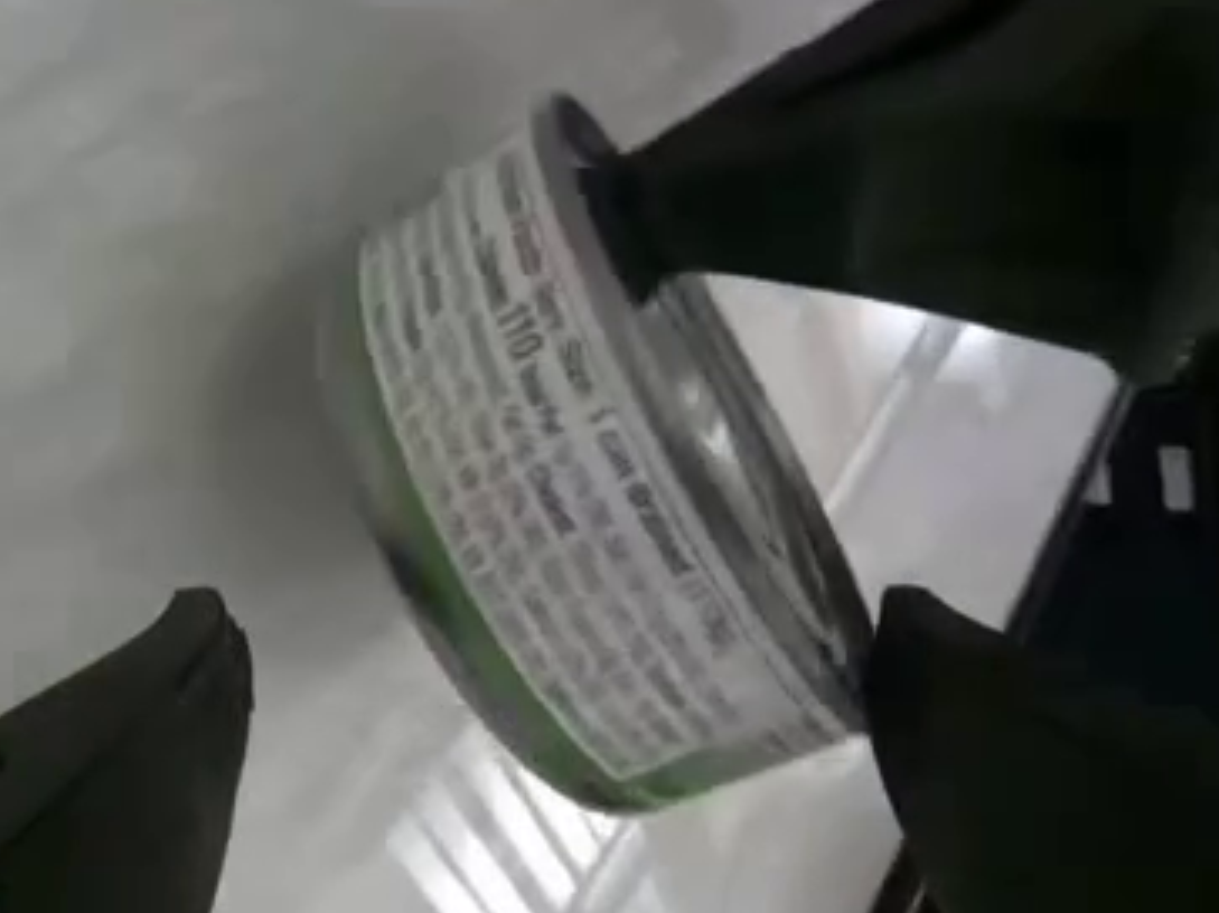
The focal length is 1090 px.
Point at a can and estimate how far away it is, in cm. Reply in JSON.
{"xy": [589, 498], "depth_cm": 10.9}
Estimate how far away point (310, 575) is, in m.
0.152
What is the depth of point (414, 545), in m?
0.118
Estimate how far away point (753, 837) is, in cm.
24.9
